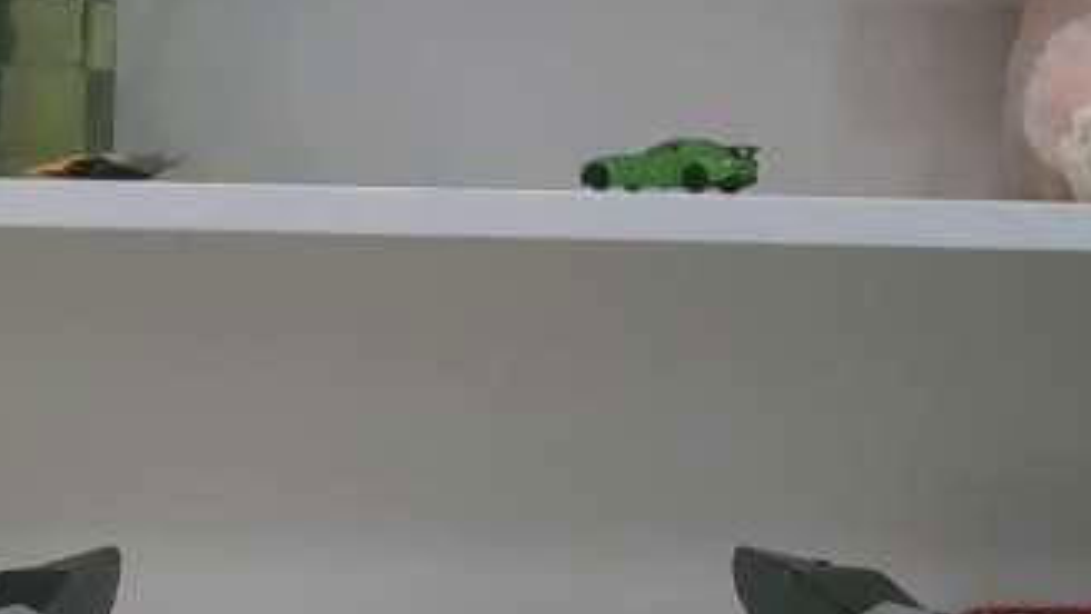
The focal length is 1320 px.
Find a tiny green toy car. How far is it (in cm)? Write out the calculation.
Position in the image: (695, 161)
Edges: (585, 165), (755, 165)
Span in the image = 755 - 585 = 170 px
Real span: about 7.8 cm
Distance from the camera = focal length * real span / span in the image = 1320 * 7.8 / 170 = 60.6 cm
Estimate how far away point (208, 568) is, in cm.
75.7
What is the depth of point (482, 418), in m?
0.749
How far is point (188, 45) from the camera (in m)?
0.737
